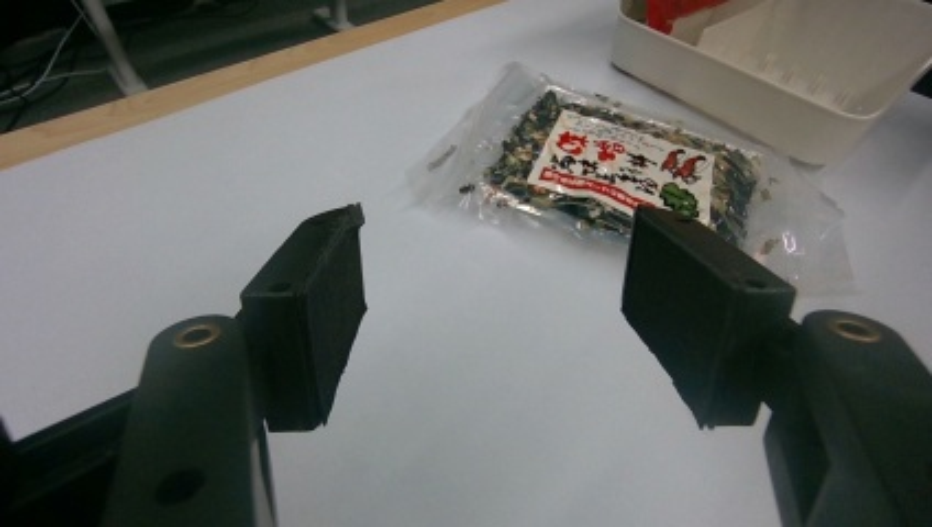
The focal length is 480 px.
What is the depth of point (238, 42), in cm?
173.8
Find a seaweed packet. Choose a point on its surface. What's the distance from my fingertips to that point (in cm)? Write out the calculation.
Where the fingertips would meet: at (509, 291), depth ≈ 11.2 cm
Seaweed packet: at (561, 159), depth ≈ 33.5 cm
Forward = object depth - fingertip depth = 33.5 - 11.2 = 22.3 cm
Right of the fingertips ≈ 5.8 cm
Down from the fingertips ≈ -8.0 cm
Straight-line distance = √(forward² + right² + down²) = √(22.3² + 5.8² + (-8.0)²) = 24.4 cm
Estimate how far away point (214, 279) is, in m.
0.266
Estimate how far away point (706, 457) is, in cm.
22.4
